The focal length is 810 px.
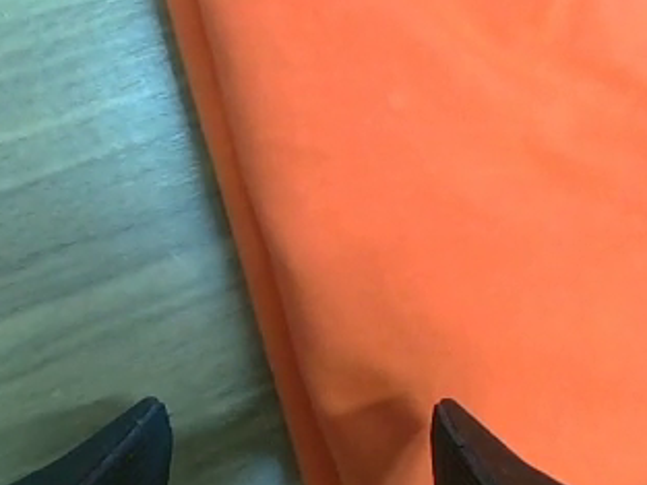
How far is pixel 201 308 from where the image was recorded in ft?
0.514

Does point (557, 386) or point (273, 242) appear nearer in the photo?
point (273, 242)

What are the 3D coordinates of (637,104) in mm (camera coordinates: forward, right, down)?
(183, 70, -31)

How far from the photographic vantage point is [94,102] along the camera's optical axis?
0.479 feet

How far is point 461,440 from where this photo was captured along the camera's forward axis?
0.121m

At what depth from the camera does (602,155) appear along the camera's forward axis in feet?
0.590

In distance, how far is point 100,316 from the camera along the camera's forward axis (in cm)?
14.9

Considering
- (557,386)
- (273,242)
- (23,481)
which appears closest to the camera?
(23,481)

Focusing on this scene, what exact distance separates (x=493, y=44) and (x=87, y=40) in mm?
79

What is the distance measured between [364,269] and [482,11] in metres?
0.057

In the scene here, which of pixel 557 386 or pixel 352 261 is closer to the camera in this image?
pixel 352 261

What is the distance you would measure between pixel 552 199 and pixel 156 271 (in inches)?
3.35

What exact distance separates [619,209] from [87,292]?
0.380ft

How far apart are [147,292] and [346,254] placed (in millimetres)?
38

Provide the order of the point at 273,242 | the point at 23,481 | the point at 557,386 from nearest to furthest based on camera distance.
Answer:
the point at 23,481 < the point at 273,242 < the point at 557,386

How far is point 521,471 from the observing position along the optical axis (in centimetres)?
10.5

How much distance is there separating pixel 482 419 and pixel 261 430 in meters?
0.047

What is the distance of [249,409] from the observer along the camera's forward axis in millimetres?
162

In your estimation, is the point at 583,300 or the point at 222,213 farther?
the point at 583,300

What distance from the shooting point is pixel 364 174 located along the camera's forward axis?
156 mm

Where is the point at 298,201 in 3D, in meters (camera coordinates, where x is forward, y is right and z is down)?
(0.151, -0.005, -0.007)

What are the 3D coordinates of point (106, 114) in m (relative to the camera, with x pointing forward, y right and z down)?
(0.147, -0.039, -0.023)

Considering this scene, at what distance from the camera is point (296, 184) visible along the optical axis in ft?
0.495
